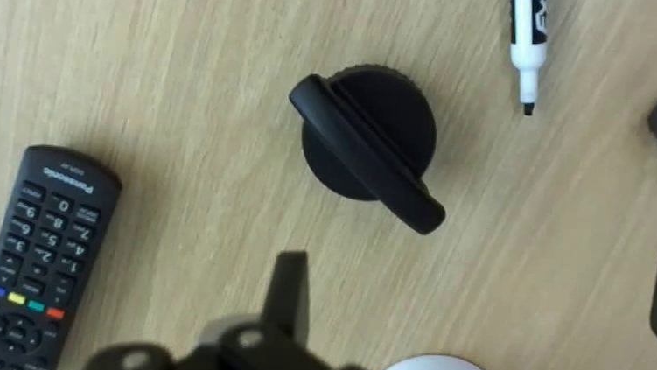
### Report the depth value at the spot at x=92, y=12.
Roughly 13.2 inches from the viewpoint.

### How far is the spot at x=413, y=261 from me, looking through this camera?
Its depth is about 14.7 inches.

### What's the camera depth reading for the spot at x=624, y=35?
12.8 inches, roughly.

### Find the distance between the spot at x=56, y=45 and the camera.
13.5 inches.

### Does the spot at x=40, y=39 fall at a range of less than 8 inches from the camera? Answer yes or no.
no

